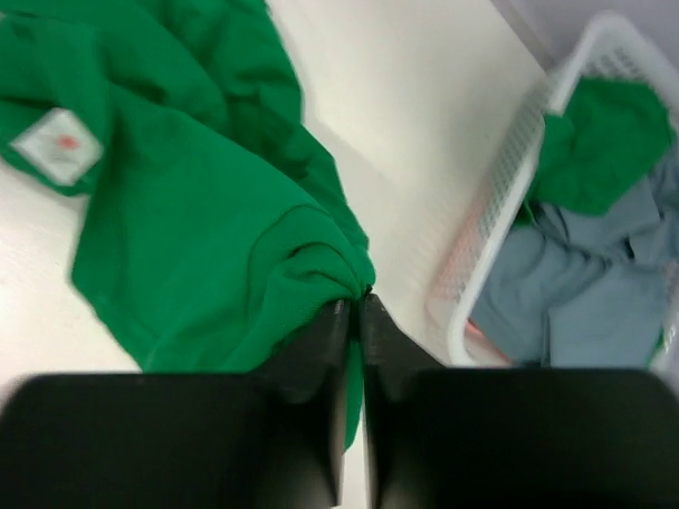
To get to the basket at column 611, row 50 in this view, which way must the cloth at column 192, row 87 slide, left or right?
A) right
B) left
A)
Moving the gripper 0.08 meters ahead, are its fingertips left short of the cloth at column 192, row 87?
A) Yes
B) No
A)
